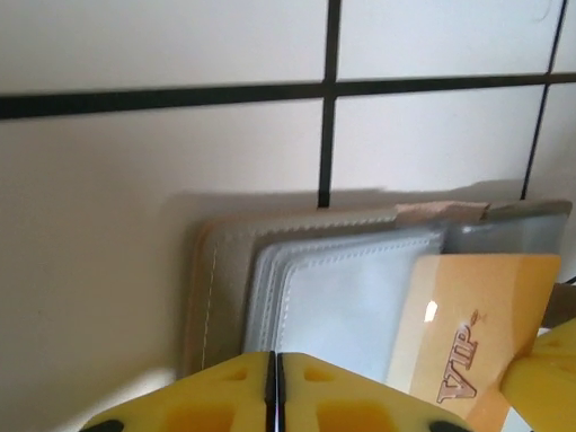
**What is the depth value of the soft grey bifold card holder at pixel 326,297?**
106 millimeters

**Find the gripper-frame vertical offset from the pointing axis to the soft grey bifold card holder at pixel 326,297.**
7 millimeters up

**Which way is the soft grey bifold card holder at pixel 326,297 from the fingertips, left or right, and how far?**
12 millimeters right

